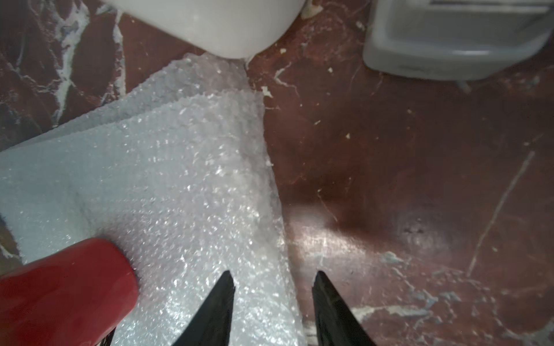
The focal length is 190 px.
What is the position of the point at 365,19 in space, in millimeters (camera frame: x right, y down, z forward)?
(44, -66, 92)

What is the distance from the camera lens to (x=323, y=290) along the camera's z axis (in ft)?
0.260

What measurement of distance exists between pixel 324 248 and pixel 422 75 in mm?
98

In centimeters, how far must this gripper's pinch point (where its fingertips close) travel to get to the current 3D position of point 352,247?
5.3

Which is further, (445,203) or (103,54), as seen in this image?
(103,54)

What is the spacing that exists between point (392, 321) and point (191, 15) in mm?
177

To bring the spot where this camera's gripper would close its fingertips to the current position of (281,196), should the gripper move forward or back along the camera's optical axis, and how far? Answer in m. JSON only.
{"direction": "forward", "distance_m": 0.031}

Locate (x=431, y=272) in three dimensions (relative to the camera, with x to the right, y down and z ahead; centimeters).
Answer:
(8.6, 5.1, 10.4)

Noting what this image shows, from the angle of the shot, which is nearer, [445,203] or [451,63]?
[451,63]

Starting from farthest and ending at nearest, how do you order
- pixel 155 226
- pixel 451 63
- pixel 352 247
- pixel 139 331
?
pixel 139 331 > pixel 155 226 > pixel 352 247 > pixel 451 63

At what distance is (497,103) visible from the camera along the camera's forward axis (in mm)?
82

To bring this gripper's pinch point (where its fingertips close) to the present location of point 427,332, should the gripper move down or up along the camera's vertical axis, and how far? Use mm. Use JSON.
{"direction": "down", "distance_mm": 36}

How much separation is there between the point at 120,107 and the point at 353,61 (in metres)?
0.168

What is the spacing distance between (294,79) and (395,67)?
1.89 inches

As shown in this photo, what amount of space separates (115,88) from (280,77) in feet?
0.462

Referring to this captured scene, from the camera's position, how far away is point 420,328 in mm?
112

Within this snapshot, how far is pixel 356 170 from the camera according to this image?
0.107 meters

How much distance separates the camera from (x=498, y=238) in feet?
0.299

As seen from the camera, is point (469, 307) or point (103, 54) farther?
point (103, 54)

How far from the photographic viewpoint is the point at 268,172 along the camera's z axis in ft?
0.410

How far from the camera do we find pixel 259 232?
0.133m

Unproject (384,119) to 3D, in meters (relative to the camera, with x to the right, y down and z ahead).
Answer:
(0.056, -0.024, 0.097)

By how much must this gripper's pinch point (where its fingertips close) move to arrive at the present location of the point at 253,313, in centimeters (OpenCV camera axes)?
(-1.5, 5.3, 5.6)

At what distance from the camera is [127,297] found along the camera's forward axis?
18.3 centimetres

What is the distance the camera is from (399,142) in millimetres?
97

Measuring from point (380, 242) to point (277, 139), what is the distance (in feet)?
0.266

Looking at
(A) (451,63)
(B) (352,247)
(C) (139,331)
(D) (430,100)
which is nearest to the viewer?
(A) (451,63)
